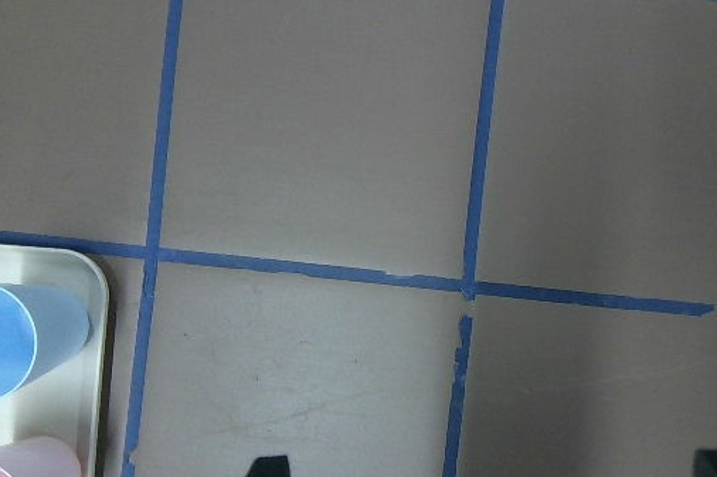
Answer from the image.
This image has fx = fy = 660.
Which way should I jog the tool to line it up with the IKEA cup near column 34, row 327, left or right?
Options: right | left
left
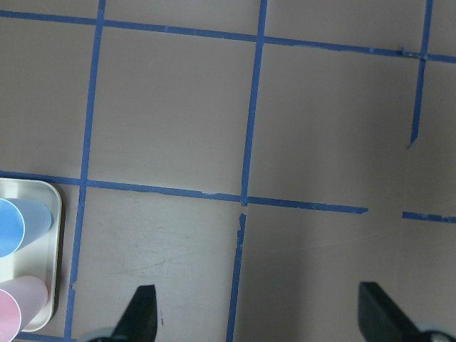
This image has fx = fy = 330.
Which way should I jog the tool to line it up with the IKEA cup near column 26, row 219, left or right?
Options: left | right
left
